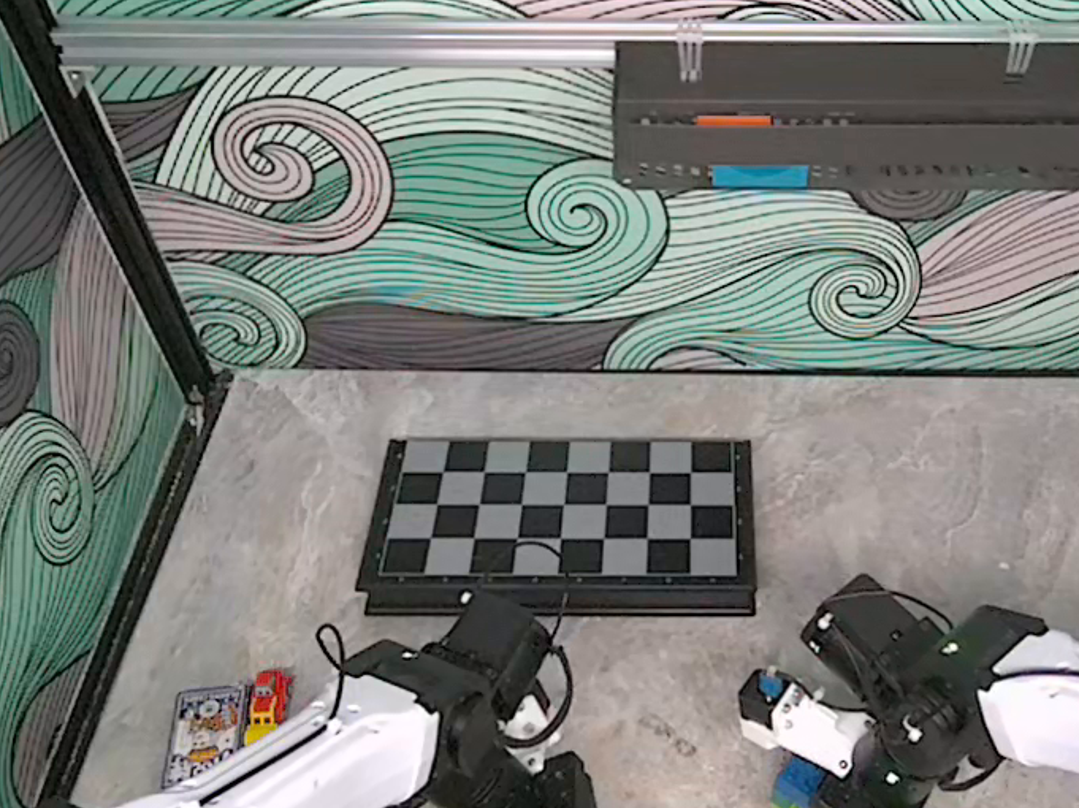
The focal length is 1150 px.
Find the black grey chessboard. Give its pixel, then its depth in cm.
(607, 526), 106.2 cm
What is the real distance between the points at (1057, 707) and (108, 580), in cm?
91.2
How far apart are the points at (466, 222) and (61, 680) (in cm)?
56.1
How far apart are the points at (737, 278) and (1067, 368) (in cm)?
38.5
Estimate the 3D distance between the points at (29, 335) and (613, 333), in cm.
54.8
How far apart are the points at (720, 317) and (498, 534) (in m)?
0.347
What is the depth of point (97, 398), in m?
1.090
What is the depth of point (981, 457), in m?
1.171
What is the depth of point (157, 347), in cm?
120.7
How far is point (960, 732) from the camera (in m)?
0.650
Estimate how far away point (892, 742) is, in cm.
73.8
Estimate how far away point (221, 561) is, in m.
1.084
